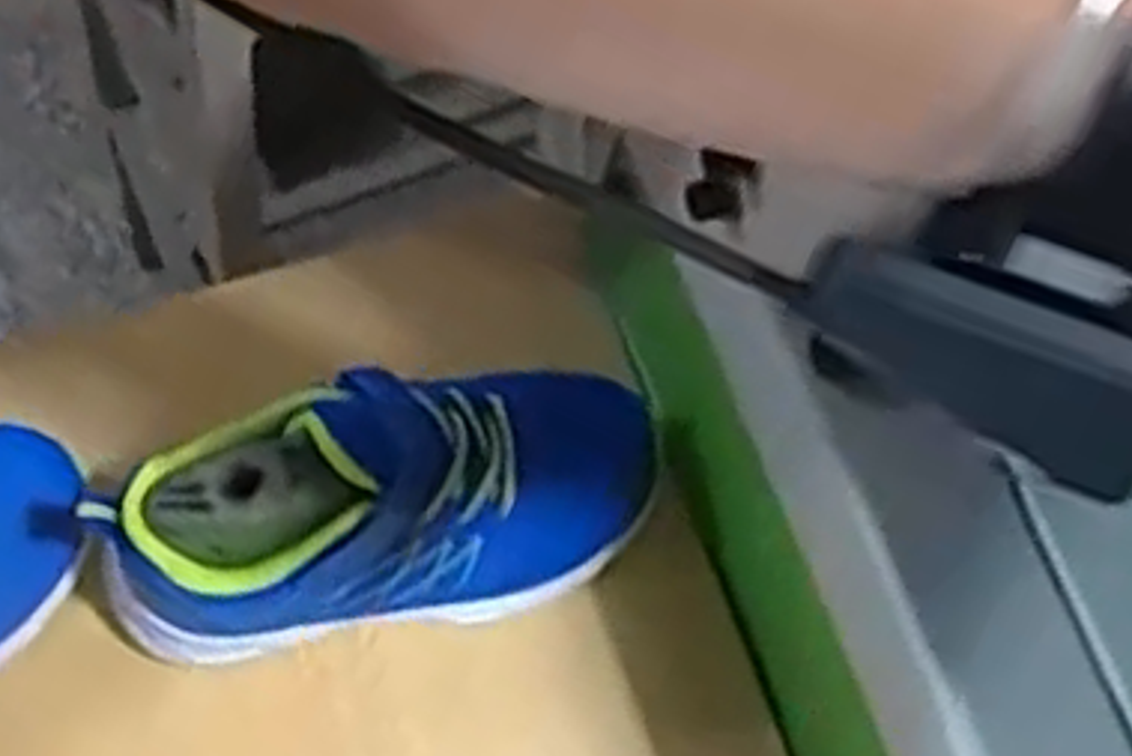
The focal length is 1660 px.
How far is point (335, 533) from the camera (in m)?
0.515
